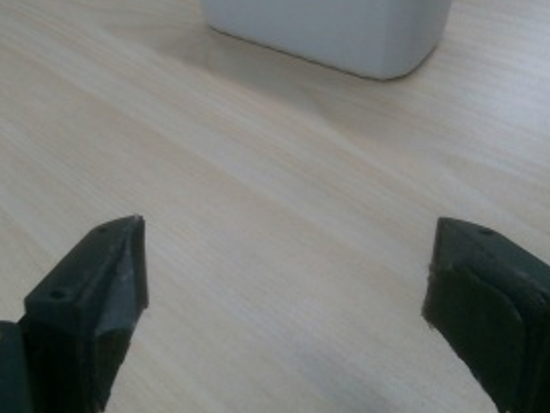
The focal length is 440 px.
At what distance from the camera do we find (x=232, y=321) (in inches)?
6.33

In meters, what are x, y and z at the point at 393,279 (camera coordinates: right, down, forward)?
(0.044, 0.027, 0.167)

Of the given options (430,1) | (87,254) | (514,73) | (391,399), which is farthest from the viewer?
(514,73)

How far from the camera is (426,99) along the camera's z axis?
0.227 meters

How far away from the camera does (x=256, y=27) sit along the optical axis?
0.831 feet

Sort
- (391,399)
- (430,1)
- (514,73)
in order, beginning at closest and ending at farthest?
(391,399), (430,1), (514,73)

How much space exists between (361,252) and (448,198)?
0.150ft

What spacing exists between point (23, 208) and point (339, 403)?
0.546ft

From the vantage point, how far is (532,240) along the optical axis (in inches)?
6.80

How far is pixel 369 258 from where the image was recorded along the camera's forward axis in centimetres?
17.3

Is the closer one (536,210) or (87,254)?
(87,254)

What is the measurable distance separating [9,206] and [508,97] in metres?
0.250

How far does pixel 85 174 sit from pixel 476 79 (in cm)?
20.5

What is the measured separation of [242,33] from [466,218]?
16.7 centimetres

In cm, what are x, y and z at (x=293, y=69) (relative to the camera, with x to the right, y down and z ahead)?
(1.0, -7.7, 25.0)

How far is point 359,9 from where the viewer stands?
0.683 feet

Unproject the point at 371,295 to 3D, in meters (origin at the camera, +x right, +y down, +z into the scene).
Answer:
(0.035, 0.033, 0.164)

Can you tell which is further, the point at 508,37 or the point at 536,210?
the point at 508,37

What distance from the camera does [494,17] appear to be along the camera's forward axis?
26.6 cm

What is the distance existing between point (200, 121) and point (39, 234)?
9.6 centimetres

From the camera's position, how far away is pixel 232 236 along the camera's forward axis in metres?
0.184

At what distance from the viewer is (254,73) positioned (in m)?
0.251

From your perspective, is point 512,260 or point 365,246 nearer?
point 512,260
